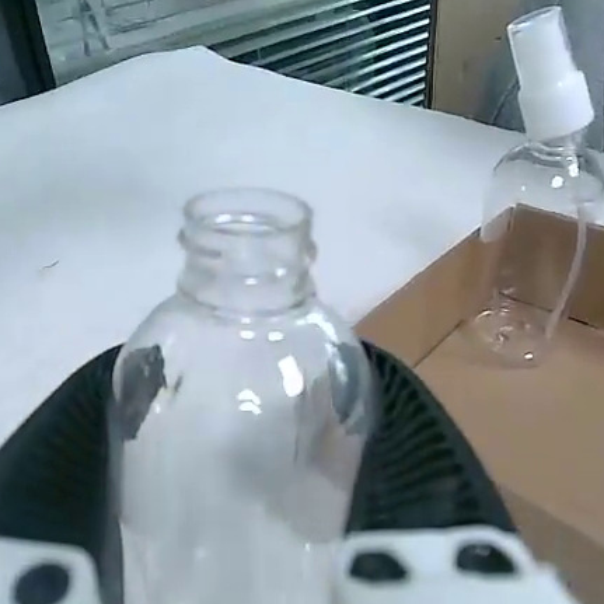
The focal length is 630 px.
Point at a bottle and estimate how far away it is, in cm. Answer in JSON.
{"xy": [547, 174], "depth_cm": 23.8}
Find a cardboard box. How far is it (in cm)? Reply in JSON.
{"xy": [579, 433], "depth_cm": 25.6}
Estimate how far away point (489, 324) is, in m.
0.300
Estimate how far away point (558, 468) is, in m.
0.243
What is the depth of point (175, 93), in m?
0.642
